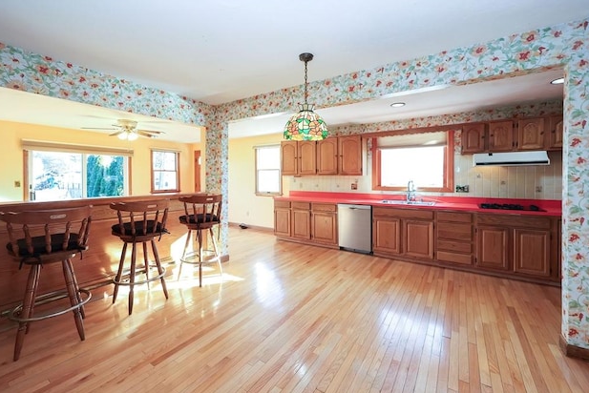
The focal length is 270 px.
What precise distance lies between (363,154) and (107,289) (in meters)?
4.24

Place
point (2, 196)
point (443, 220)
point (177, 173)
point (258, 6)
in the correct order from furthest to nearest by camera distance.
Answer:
point (177, 173) → point (2, 196) → point (443, 220) → point (258, 6)

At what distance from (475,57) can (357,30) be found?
1082 mm

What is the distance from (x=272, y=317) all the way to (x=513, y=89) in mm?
3705

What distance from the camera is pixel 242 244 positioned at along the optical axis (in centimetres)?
512

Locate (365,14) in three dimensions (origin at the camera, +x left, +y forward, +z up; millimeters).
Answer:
(-482, 1857, 1244)

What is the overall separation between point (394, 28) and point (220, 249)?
3411 mm

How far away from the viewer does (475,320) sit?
2418mm

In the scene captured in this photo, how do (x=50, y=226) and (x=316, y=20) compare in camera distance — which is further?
(x=50, y=226)

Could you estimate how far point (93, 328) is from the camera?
2.28 metres

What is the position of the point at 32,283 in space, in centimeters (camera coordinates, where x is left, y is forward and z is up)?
(194, 200, -65)

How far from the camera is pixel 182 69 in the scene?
276 centimetres

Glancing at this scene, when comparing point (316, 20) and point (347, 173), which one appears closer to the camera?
point (316, 20)

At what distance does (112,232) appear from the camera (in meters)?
2.72

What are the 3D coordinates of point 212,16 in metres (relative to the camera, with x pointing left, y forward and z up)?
(0.57, 1.87, 1.24)

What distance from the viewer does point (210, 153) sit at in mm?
4066

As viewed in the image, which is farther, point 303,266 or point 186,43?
point 303,266

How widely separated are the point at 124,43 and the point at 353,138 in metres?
3.64

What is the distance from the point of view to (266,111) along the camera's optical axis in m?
3.53

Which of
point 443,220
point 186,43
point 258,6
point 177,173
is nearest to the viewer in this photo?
point 258,6

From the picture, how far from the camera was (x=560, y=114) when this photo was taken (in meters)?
3.34

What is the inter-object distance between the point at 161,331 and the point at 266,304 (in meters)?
0.95

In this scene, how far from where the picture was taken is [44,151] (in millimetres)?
5193
